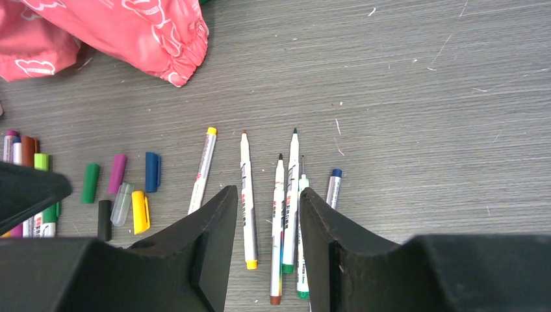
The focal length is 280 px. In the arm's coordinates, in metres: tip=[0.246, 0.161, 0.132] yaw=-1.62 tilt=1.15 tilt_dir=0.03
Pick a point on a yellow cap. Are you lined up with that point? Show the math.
Yellow cap: pixel (251, 263)
Spot straight below the gripper: (288, 211)
Error right in the picture ≈ -0.033 m
Error up in the picture ≈ -0.045 m
Picture right, in the arm's axes = (cos(yaw), sin(yaw)) = (cos(-1.62), sin(-1.62)) = (-0.049, -0.999)
Picture up, in the arm's axes = (-sin(yaw), cos(yaw)) = (0.999, -0.049)
Move = error right · picture right + error up · picture up = -0.033 · (-0.049, -0.999) + (-0.045) · (0.999, -0.049) = (-0.043, 0.035) m
New position = tip + move = (0.246, 0.161) + (-0.043, 0.035) = (0.203, 0.196) m
Length of the move = √((-0.043)² + 0.035²) = 0.055 m
Lined up (within 0.02 m)? 0.055 ≥ 0.02, so no
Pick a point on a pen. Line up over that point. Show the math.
Pen: pixel (290, 235)
Spot straight below the gripper: (288, 211)
Error right in the picture ≈ 0.001 m
Error up in the picture ≈ -0.021 m
Picture right, in the arm's axes = (cos(yaw), sin(yaw)) = (cos(-1.62), sin(-1.62)) = (-0.049, -0.999)
Picture up, in the arm's axes = (-sin(yaw), cos(yaw)) = (0.999, -0.049)
Move = error right · picture right + error up · picture up = 0.001 · (-0.049, -0.999) + (-0.021) · (0.999, -0.049) = (-0.021, 0.000) m
New position = tip + move = (0.246, 0.161) + (-0.021, 0.000) = (0.225, 0.161) m
Length of the move = √((-0.021)² + 0.000²) = 0.021 m
Lined up before the move (within 0.02 m)? 0.021 ≥ 0.02, so no
